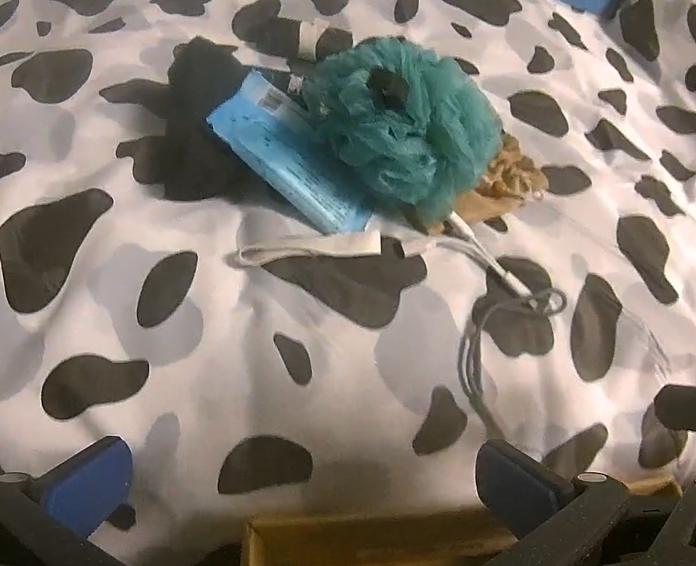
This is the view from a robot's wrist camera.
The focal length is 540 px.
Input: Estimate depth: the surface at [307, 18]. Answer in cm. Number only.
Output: 53.5
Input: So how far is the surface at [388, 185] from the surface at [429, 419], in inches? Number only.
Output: 5.7
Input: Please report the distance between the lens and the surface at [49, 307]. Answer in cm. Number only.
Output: 27.2
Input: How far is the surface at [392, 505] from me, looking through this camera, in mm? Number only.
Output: 282
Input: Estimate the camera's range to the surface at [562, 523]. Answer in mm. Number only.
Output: 78
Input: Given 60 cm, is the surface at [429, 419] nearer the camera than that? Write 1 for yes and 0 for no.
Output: 1
